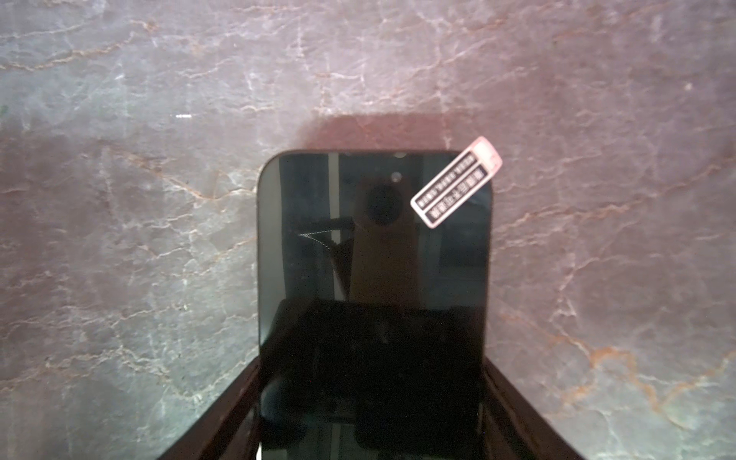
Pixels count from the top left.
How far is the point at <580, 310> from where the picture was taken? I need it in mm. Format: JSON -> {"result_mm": 96}
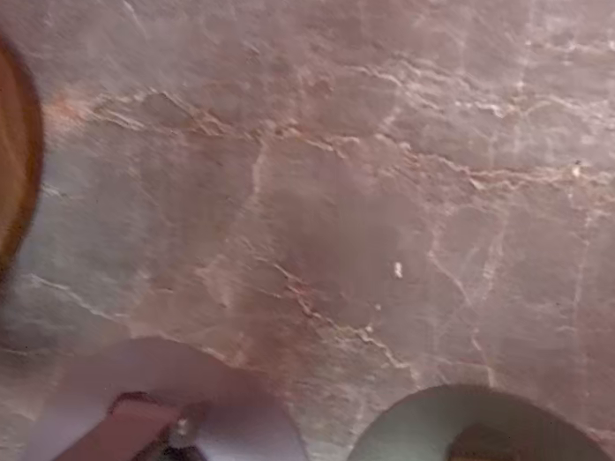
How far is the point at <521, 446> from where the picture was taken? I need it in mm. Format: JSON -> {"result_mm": 142}
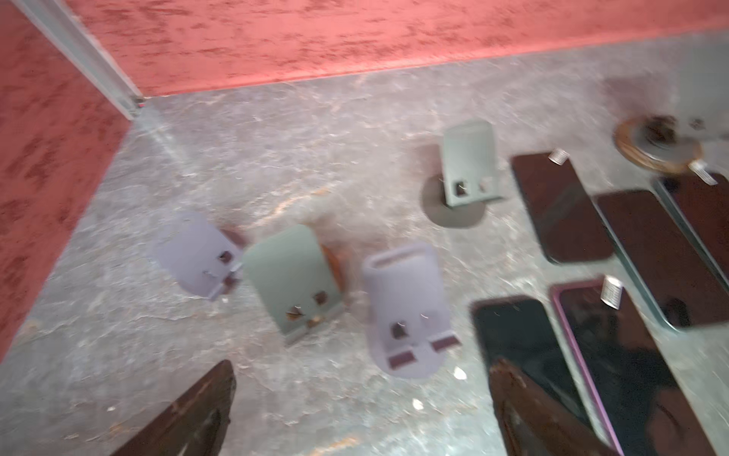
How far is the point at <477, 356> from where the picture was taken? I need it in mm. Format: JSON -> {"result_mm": 252}
